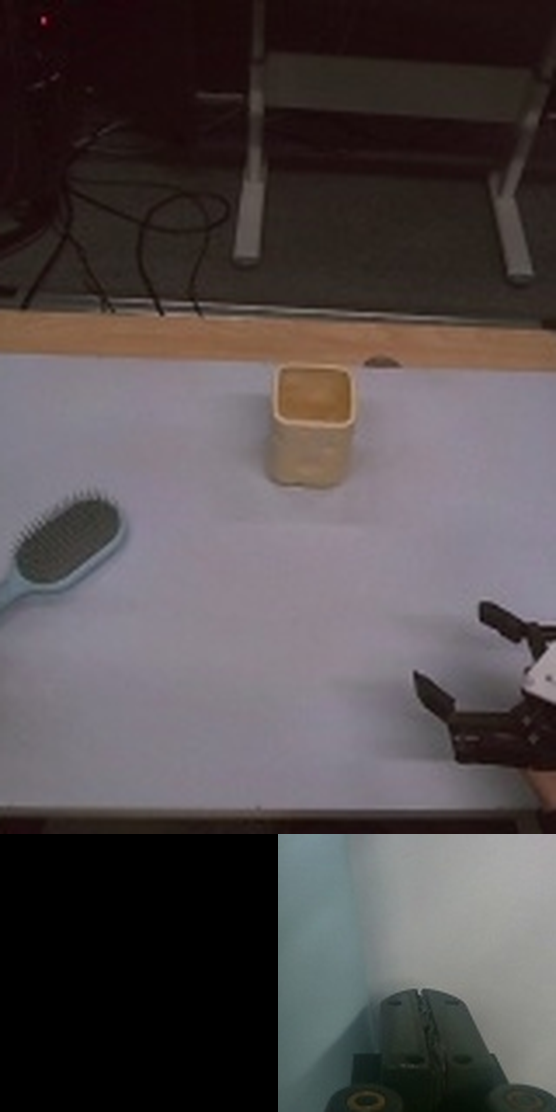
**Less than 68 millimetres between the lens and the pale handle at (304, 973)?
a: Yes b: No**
b

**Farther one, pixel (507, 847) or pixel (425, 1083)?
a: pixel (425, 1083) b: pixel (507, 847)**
b

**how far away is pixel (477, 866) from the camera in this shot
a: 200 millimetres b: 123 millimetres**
b

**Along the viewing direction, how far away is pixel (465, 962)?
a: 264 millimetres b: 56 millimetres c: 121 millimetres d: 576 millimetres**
c

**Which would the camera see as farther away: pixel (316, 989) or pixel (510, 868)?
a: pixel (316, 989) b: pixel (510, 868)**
b

